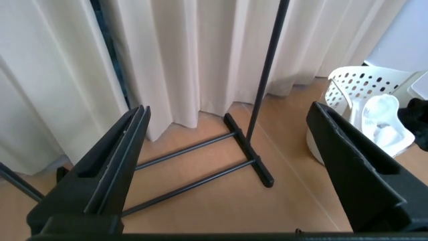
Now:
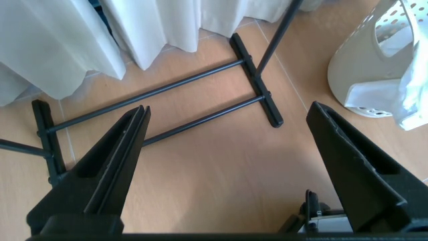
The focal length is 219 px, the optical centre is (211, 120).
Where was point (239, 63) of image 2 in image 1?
[232, 135]
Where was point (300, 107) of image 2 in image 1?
[288, 169]
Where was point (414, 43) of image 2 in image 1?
[350, 107]
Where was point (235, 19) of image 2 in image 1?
[226, 102]
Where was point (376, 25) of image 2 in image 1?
[328, 99]
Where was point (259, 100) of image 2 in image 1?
[251, 163]
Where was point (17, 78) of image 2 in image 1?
[53, 147]
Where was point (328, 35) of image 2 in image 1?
[302, 112]
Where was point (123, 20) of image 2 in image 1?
[143, 101]
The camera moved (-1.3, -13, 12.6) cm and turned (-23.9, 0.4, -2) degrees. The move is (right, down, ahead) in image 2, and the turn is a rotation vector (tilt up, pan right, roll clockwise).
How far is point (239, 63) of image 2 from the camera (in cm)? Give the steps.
Match in image 1: (232, 135)
Lens distortion: small
Corrected for the turn = (232, 135) rotated by (23.9, -0.4, 2) degrees = (233, 41)
Parallax in y = 41 - 63 = -22 px
Pixels from centre = 41 - 120 = -79 px
Depth = (focal length * move down - pixels from centre * move ahead) / parallax = (219 * (-13) - (-79) * 12.6) / (-22) = (-2847 - (-995.4)) / (-22) = -1851.6 / (-22) = 84.2 cm
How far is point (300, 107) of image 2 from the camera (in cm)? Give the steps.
Match in image 1: (288, 169)
Lens distortion: small
Corrected for the turn = (288, 169) rotated by (23.9, -0.4, 2) degrees = (286, 79)
Parallax in y = 79 - 107 = -28 px
Pixels from centre = 79 - 120 = -41 px
Depth = (focal length * move down - pixels from centre * move ahead) / parallax = (219 * (-13) - (-41) * 12.6) / (-28) = (-2847 - (-516.6)) / (-28) = -2330.4 / (-28) = 83.2 cm
